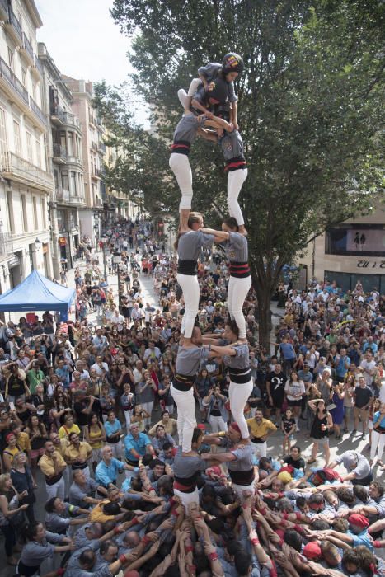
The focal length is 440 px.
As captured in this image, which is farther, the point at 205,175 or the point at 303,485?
the point at 205,175

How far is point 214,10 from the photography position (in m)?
11.8

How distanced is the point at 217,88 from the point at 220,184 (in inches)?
248

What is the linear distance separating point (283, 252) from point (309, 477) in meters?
7.86

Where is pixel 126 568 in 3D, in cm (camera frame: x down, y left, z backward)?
(350, 82, -549)

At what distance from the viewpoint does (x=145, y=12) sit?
12.3 metres

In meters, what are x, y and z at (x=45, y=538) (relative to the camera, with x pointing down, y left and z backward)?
(3.26, 1.91, -5.73)

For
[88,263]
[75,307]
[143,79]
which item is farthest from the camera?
[88,263]

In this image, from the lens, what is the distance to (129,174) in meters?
13.6

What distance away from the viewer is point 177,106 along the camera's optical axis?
1259 cm

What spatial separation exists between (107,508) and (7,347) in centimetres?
788

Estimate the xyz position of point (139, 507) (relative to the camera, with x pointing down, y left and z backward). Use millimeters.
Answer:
(3262, 786, -6555)

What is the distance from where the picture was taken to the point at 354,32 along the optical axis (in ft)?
39.0

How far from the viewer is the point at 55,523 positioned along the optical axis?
5.96 meters

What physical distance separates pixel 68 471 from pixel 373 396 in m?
6.82

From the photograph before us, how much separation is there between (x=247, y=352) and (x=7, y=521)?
409 centimetres

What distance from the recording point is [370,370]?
10508 mm

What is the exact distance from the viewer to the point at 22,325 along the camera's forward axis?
14211 millimetres

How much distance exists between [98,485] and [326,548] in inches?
135

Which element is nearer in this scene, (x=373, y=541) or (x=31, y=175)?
(x=373, y=541)

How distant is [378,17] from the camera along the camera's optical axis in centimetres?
1145

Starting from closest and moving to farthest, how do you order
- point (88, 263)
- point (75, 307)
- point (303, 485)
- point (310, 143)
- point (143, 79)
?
point (303, 485)
point (310, 143)
point (143, 79)
point (75, 307)
point (88, 263)

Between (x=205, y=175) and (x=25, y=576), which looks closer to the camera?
(x=25, y=576)
